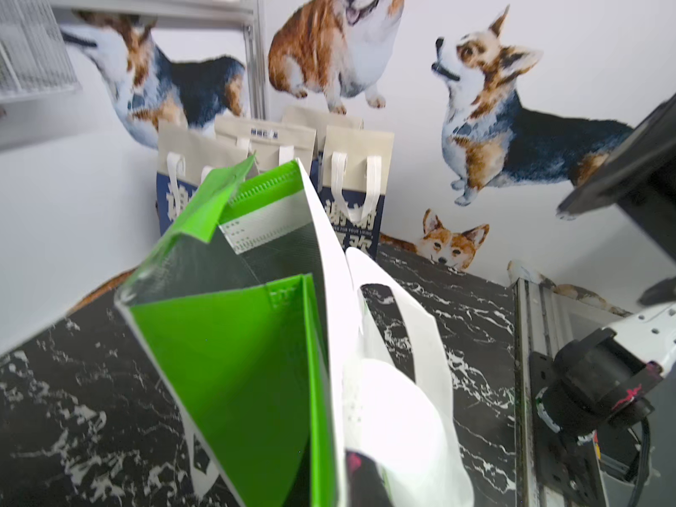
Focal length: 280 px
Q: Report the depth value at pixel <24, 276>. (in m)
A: 0.432 m
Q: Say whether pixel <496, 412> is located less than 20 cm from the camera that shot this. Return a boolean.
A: true
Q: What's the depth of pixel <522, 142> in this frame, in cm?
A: 53.9 cm
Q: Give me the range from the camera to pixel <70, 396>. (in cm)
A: 38.1 cm
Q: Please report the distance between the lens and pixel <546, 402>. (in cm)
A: 41.0 cm
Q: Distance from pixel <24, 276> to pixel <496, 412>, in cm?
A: 62.7 cm
